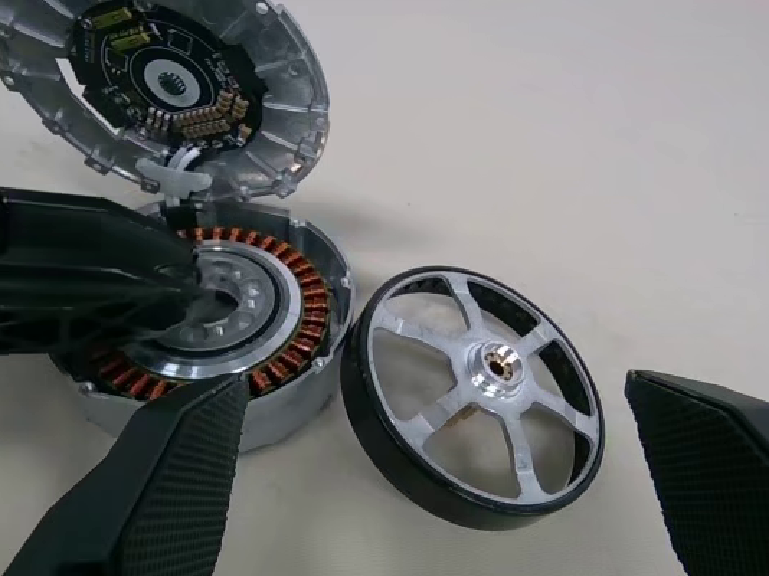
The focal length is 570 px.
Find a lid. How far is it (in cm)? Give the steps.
Pixel: (186, 90)
Edges: (19, 93), (327, 93)
Span in the image = 327 - 19 = 308 px
Real span: about 9.2 cm
Distance = focal length * real span / span in the image = 570 * 9.2 / 308 = 17.0 cm
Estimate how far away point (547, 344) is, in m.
0.187
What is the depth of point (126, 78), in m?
0.164
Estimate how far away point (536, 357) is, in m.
0.187
